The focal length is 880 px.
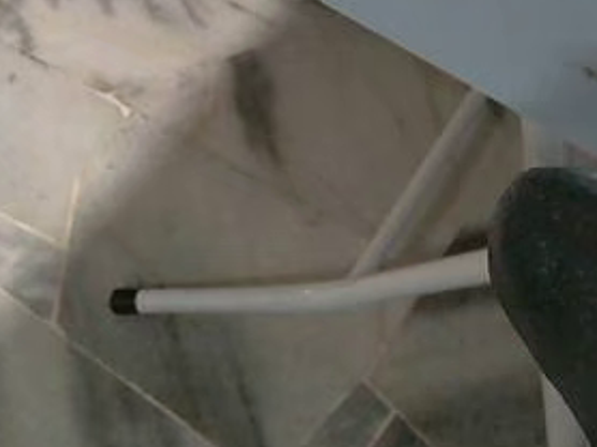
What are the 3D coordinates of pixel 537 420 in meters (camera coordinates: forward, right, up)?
(0.892, 0.226, -0.186)

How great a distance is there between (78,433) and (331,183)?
0.368 metres

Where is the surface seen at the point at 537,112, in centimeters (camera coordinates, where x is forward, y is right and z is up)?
(17.6, 4.6, 2.2)

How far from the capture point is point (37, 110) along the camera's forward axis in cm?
95.4

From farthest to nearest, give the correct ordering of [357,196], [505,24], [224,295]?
[357,196], [224,295], [505,24]

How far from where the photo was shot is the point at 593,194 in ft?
0.306

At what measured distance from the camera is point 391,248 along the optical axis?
83.9 cm

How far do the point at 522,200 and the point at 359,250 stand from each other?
2.729 feet

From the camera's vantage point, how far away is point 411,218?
2.800ft

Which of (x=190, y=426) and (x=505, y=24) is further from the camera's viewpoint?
(x=190, y=426)

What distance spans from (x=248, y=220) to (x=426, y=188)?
188mm

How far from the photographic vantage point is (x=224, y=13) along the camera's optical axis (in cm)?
105.1

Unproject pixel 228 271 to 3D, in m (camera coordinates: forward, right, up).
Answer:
(0.906, -0.073, -0.049)

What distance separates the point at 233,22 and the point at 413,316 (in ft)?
1.346

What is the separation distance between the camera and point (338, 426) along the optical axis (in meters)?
0.863

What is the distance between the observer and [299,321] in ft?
2.945

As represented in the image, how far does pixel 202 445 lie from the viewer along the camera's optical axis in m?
0.837

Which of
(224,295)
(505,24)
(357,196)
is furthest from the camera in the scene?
(357,196)

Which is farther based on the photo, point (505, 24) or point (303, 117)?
point (303, 117)

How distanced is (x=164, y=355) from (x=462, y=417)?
0.961ft

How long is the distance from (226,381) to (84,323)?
0.496ft

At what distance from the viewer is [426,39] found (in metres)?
0.179
